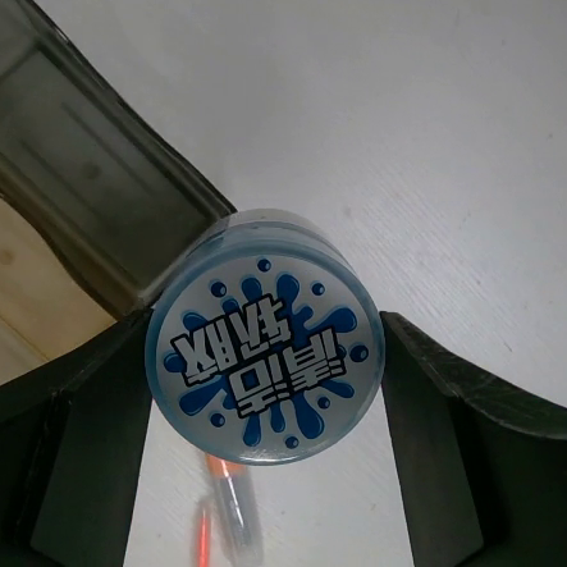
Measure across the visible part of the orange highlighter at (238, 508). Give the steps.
True span ≈ 2.5 cm
Edges: (220, 513), (256, 505)
Span in pixels = √((256 − 220)² + (513 − 505)²) = 37 px
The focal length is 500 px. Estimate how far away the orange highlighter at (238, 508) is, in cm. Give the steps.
Depth = focal length × true span / span in pixels = 500 × 2.5 / 37 = 33.8 cm
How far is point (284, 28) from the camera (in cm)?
30.9
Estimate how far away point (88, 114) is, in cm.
29.8
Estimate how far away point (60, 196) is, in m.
0.301
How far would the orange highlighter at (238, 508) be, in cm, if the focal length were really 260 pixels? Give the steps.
Depth = focal length × true span / span in pixels = 260 × 2.5 / 37 = 17.6 cm
